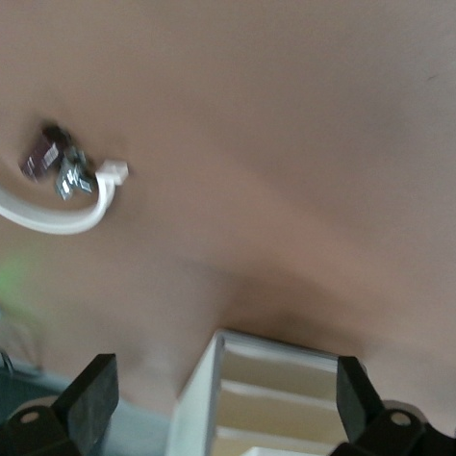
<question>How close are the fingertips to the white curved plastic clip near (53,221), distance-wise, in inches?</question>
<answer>14.8</answer>
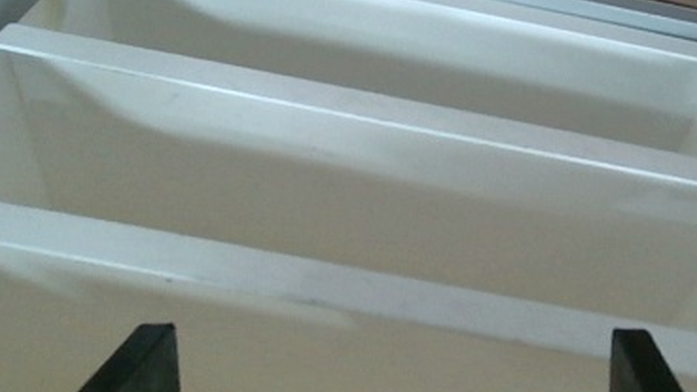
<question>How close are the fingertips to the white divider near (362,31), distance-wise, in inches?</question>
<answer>6.0</answer>
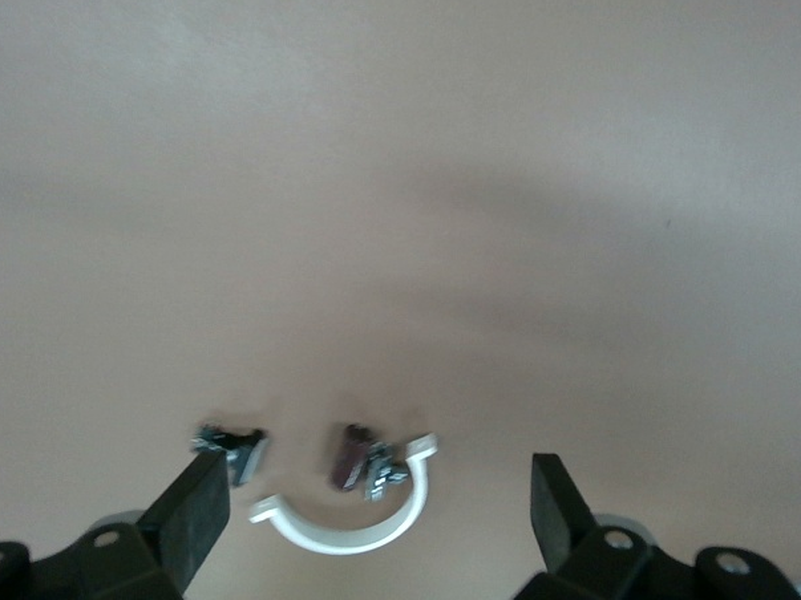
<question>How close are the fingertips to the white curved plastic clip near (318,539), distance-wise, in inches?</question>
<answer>17.0</answer>
